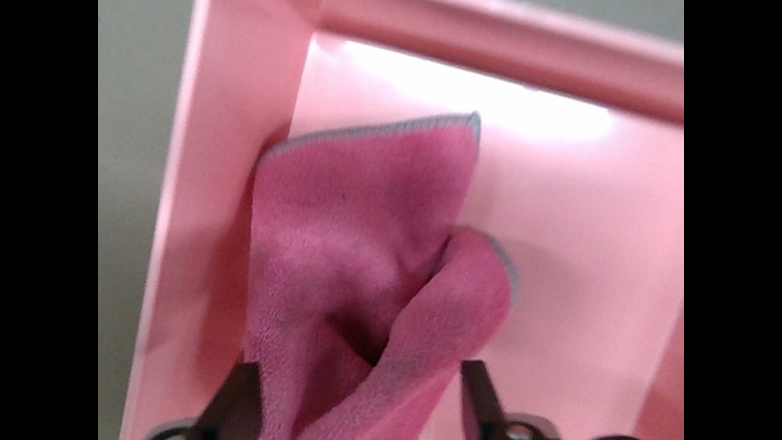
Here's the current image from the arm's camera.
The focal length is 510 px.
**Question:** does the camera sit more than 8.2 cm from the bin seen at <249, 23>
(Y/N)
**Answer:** Y

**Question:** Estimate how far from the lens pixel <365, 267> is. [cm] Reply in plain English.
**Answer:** Around 24.4 cm.

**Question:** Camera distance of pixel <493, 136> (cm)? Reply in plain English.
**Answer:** Maybe 25.5 cm.

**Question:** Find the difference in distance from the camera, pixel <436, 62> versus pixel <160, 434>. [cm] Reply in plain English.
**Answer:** Something like 13.5 cm.

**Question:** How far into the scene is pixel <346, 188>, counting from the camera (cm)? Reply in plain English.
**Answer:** 24.1 cm or so.

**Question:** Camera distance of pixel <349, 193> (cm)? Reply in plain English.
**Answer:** Looks like 24.1 cm.

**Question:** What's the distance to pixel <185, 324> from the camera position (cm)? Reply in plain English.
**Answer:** That's 21.7 cm.

